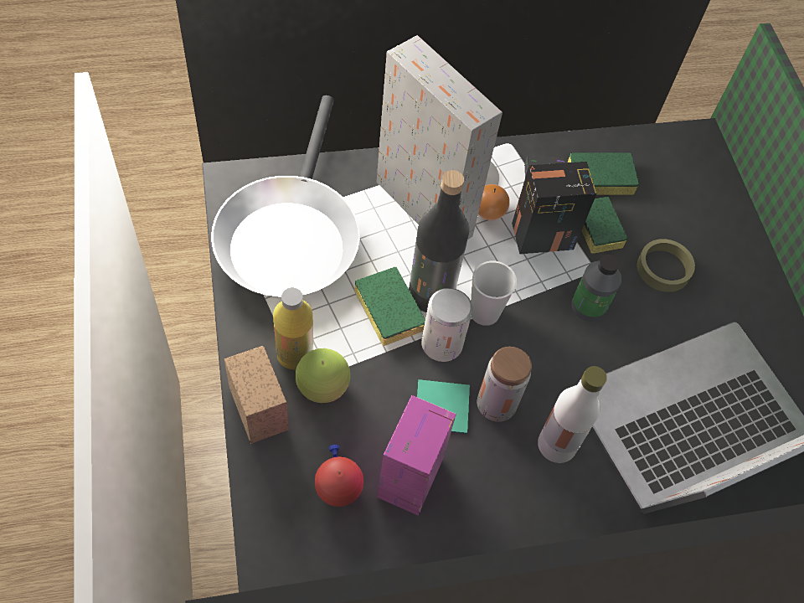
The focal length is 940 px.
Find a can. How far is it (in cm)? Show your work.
Position in the image: (446, 324)
Endpoints: (425, 319), (467, 330)
Size in the image = √((467 − 425)² + (330 − 319)²) = 43 px
Actual size ≈ 6.3 cm
Depth = focal length × actual size / size in the image = 940 × 6.3 / 43 = 137.7 cm
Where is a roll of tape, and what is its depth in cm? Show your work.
Position in the image: (672, 249)
Endpoints: (641, 253), (690, 277)
Size in the image = √((690 − 641)² + (277 − 253)²) = 55 px
Actual size ≈ 9.1 cm
Depth = focal length × actual size / size in the image = 940 × 9.1 / 55 = 155.5 cm
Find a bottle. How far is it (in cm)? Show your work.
Position in the image: (292, 328)
Endpoints: (274, 328), (312, 328)
Size in the image = 312 − 274 = 38 px
Actual size ≈ 5.5 cm
Depth = focal length × actual size / size in the image = 940 × 5.5 / 38 = 136.1 cm
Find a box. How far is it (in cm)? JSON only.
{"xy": [433, 131], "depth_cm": 140.2}
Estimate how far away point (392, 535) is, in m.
1.329
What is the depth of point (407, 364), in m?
1.471
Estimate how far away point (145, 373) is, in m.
1.711
